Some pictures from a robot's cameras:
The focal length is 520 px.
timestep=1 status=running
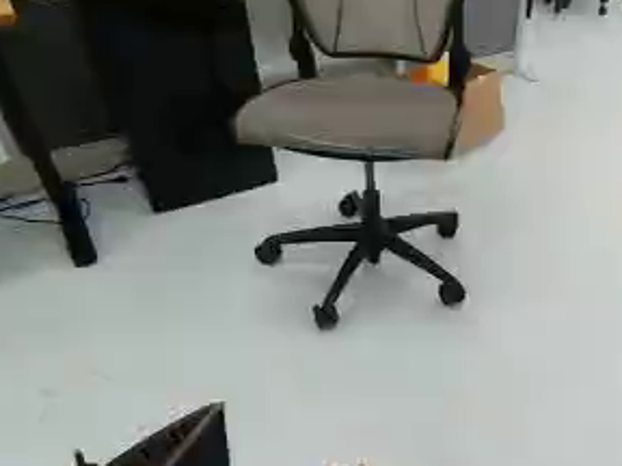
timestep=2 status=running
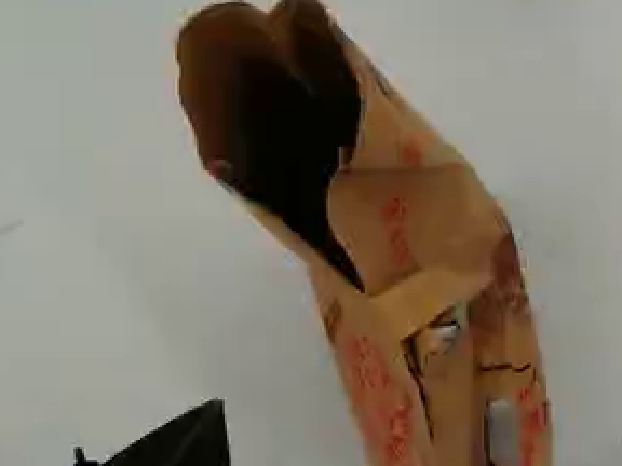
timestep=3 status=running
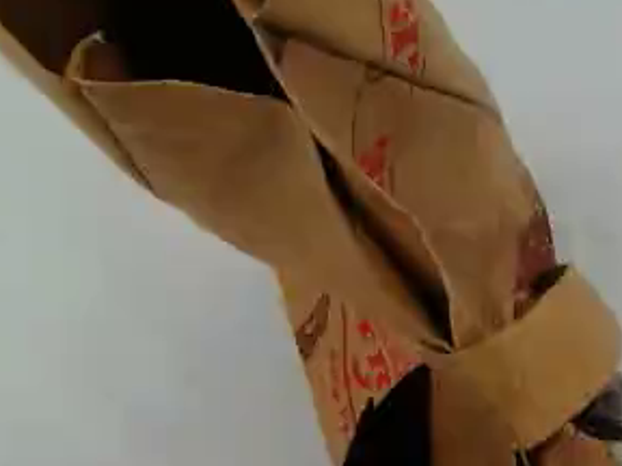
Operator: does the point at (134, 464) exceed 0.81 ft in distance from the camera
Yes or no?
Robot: Yes.
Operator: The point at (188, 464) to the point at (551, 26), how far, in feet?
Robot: Just about 1.5 ft.
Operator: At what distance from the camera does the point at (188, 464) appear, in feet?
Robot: Estimated at 1.4 ft.
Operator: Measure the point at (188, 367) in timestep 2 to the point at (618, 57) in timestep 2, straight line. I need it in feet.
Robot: Approximately 1.8 ft.
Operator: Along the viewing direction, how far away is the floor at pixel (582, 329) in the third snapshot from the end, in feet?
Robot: 4.2 ft.
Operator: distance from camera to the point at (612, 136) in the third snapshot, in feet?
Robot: 1.2 ft.
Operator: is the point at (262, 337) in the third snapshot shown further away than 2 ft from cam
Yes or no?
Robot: No.
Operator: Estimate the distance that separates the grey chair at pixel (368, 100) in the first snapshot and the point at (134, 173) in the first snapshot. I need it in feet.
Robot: Approximately 4.6 ft.
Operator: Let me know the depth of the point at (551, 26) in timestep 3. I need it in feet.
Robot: The point at (551, 26) in timestep 3 sits about 1.2 ft away.
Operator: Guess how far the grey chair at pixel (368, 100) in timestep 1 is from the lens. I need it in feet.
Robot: That's 3.7 ft.
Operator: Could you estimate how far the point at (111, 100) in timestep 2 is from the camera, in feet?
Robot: The point at (111, 100) in timestep 2 sits about 1.9 ft away.
